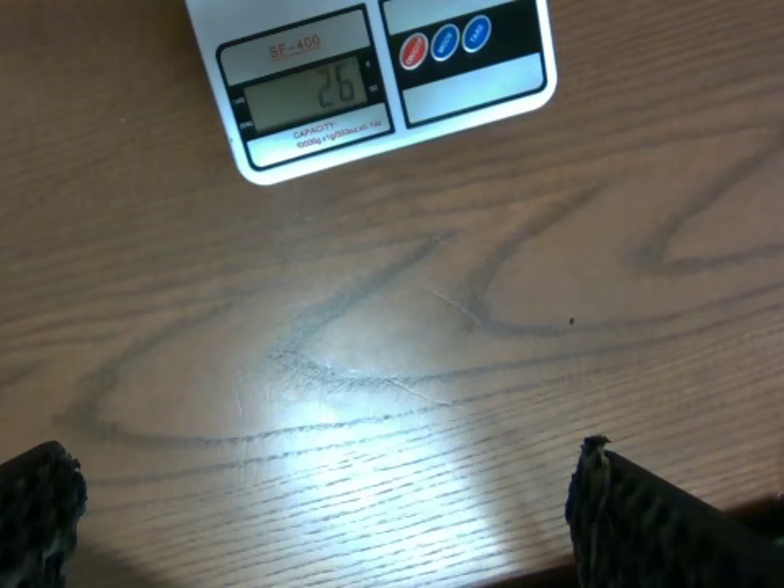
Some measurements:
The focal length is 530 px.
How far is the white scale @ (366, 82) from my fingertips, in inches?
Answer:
7.5 inches
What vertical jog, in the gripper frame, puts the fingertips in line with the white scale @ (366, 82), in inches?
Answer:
2.1 inches up
